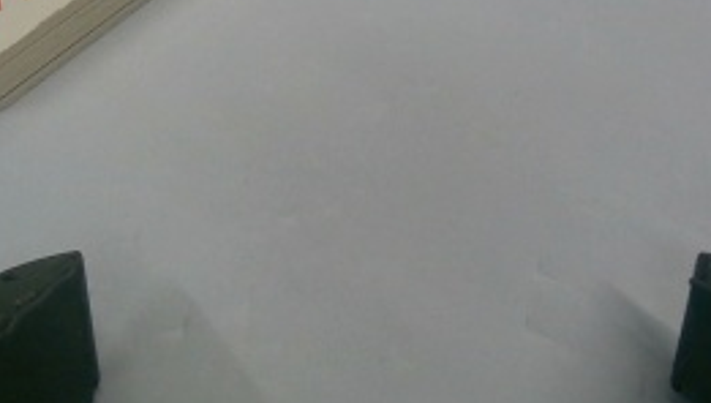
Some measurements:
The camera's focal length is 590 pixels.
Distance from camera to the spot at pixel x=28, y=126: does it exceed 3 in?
yes
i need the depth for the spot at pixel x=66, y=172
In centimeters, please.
11.1 cm
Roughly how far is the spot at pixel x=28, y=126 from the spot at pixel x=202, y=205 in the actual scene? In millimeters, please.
41 mm
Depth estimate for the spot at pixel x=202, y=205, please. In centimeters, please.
10.9 cm
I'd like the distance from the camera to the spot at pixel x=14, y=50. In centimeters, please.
11.3 cm
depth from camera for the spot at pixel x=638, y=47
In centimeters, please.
13.3 cm
